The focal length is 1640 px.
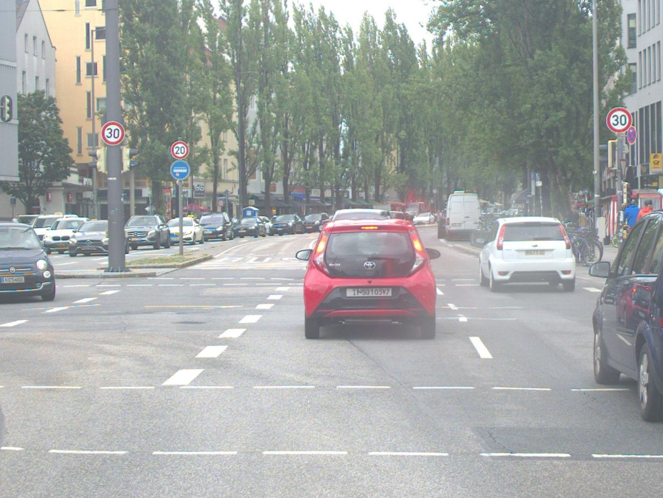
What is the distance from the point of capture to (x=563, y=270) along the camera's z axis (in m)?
31.1

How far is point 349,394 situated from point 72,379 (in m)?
2.90

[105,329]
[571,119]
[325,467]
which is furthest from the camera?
[571,119]

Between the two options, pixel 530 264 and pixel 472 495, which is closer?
pixel 472 495

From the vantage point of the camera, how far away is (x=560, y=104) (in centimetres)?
7855

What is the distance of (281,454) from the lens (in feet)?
34.7

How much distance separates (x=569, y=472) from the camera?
32.6 ft

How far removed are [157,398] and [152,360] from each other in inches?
141

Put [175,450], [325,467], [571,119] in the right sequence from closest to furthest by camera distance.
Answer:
[325,467] < [175,450] < [571,119]

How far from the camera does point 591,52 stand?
79.7 m

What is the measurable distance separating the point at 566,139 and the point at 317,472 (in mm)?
71048

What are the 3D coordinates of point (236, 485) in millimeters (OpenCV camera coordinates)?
(-543, 1342, 9441)

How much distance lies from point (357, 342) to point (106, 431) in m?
8.09

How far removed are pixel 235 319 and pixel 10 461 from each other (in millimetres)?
14179

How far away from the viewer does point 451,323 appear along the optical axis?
23.3 m

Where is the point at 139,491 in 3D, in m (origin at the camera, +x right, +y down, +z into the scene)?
(-1.06, 1.33, 9.13)

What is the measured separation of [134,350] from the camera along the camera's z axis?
18.9 metres

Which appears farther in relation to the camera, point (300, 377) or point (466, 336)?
point (466, 336)

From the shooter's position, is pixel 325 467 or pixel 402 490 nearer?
pixel 402 490

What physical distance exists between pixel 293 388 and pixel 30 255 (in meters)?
16.5

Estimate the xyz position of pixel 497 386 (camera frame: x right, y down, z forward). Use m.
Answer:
(1.49, 1.23, 14.80)

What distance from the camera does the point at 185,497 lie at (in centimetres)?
894

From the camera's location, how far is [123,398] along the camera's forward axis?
45.5 feet
